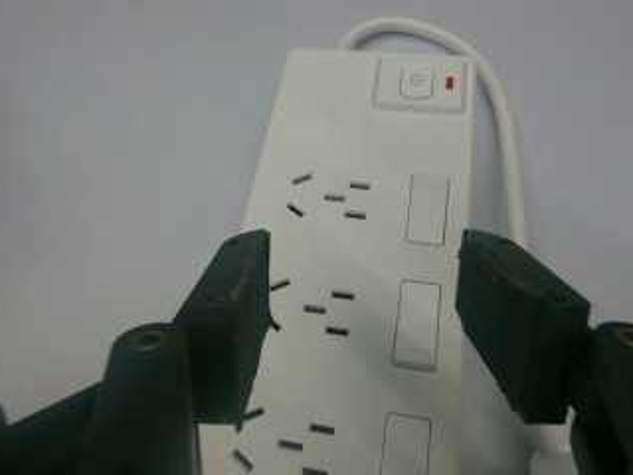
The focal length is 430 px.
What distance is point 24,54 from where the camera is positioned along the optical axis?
0.848ft

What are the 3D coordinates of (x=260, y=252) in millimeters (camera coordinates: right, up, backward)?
(-12, -3, -93)

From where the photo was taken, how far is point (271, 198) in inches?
6.74

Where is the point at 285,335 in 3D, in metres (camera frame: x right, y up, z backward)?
(-0.011, -0.034, -0.149)

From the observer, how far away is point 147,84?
0.236 m

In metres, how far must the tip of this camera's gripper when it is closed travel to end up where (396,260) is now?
0.045

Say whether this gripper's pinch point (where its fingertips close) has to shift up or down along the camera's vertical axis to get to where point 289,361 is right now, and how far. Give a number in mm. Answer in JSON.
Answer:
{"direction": "down", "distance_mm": 35}

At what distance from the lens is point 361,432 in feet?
0.439

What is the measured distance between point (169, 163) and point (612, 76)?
21.7cm

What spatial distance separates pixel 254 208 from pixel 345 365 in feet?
0.228

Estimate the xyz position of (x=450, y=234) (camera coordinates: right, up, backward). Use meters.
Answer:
(0.048, 0.001, -0.155)

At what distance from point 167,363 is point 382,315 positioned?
0.310ft

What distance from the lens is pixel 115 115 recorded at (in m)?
0.230

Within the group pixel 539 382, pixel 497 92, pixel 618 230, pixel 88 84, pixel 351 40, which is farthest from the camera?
pixel 88 84

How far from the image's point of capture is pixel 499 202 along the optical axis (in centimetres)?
18.2

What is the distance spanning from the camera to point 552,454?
12.2cm

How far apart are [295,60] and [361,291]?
0.113 meters

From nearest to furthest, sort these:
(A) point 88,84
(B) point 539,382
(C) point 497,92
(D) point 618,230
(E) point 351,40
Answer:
(B) point 539,382 < (D) point 618,230 < (C) point 497,92 < (E) point 351,40 < (A) point 88,84

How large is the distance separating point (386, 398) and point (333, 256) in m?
0.052

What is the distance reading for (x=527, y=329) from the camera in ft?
0.233

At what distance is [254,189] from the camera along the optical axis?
0.174m

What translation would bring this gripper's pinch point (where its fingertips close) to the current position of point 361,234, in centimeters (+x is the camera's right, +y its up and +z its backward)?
(0.5, 0.7, -4.8)

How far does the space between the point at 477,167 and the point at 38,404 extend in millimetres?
210

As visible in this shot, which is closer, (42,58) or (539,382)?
(539,382)

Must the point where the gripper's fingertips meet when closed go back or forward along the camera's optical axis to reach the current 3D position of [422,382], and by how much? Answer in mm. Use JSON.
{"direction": "forward", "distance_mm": 24}

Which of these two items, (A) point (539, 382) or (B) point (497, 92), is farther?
(B) point (497, 92)

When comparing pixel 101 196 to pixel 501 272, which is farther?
pixel 101 196
